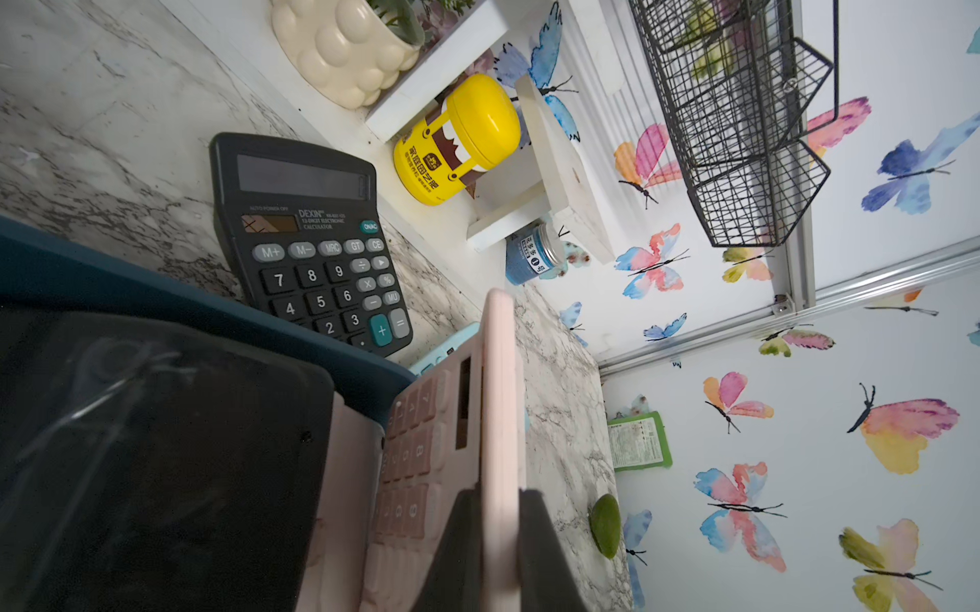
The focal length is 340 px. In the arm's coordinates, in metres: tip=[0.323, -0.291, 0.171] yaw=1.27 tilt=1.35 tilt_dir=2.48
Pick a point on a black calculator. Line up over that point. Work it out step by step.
Black calculator: pixel (297, 226)
Going straight down, the gripper lands at: (349, 528)
Offset right in the image ~ -0.039 m
Offset up in the image ~ 0.161 m
Image right, in the arm's axes = (cos(yaw), sin(yaw)) = (cos(1.27), sin(1.27)) = (0.296, 0.955)
Image up, in the arm's axes = (-sin(yaw), cos(yaw)) = (-0.955, 0.296)
Move = offset right * image right + offset up * image up = -0.039 * (0.296, 0.955) + 0.161 * (-0.955, 0.296) = (-0.165, 0.010) m
Target = tip + move = (0.323, -0.291) + (-0.165, 0.010) = (0.158, -0.281) m
Length of the move = sqrt((-0.165)**2 + 0.010**2) = 0.165 m
Already lined up (within 0.02 m)? 0.165 >= 0.02, so no
